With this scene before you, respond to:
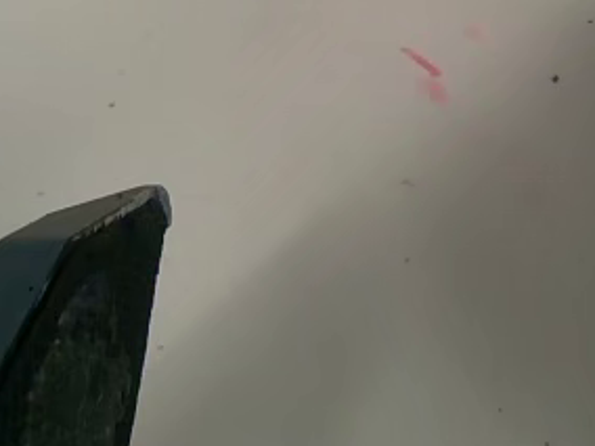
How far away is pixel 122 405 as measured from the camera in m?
0.089

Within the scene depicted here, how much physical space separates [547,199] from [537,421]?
0.060m

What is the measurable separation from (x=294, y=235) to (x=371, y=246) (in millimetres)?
19

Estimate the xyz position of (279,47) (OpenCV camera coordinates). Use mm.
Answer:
(-5, -49, 230)

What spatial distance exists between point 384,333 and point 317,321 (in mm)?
15

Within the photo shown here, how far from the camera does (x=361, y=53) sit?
0.234 meters

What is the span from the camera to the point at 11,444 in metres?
0.064

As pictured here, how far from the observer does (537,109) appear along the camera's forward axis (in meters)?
0.230

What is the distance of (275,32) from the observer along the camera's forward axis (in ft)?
0.766

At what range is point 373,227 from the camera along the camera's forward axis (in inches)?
7.92

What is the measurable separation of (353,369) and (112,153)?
77 millimetres

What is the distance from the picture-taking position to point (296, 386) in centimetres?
17.6

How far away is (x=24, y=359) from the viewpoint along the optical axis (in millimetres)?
66

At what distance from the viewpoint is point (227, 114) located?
8.45 inches

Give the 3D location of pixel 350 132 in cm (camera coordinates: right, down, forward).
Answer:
(1.4, -2.4, 21.6)

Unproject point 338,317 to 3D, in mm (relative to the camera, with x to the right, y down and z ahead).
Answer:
(9, 20, 186)
